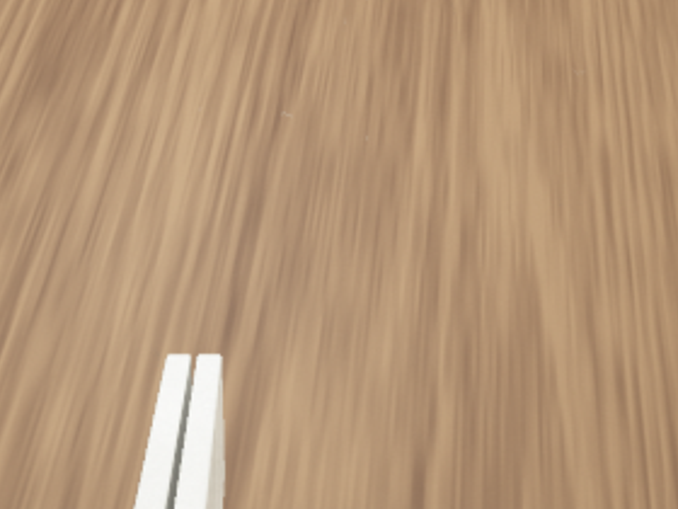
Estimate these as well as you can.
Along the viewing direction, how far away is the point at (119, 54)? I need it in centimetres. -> About 42cm
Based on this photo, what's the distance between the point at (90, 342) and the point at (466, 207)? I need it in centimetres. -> About 19cm
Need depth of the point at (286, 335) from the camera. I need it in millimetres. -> About 352mm
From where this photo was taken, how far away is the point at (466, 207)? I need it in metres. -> About 0.40m
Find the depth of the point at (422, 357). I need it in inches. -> About 14in
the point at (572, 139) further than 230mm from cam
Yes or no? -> Yes
